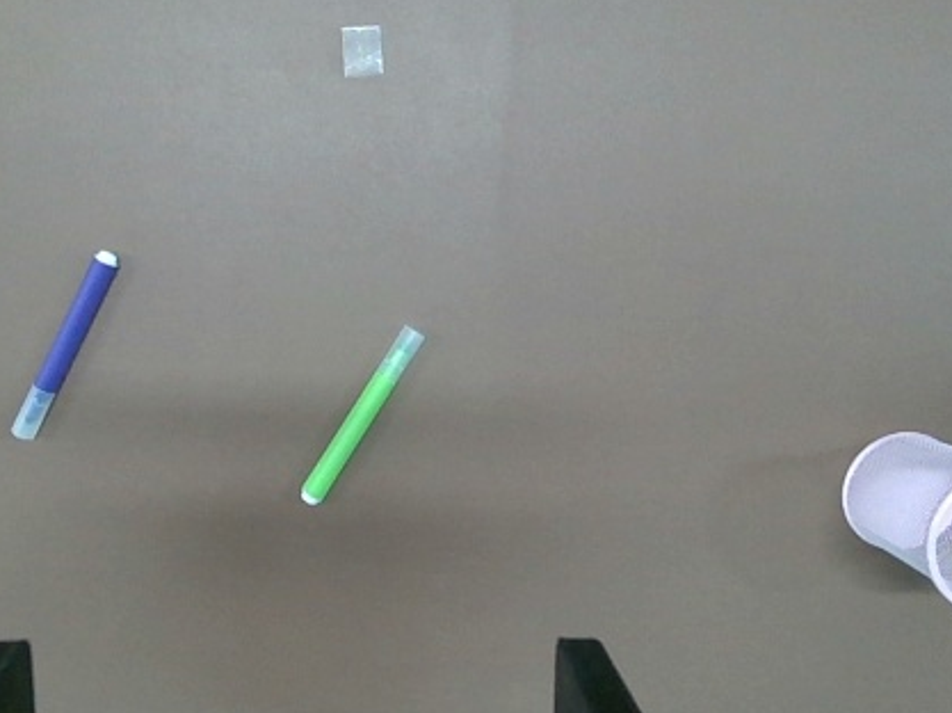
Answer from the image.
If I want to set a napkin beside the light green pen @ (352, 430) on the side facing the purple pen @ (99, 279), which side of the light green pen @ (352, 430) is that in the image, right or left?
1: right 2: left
2: left
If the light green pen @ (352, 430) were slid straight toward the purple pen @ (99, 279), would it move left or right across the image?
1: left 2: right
1: left
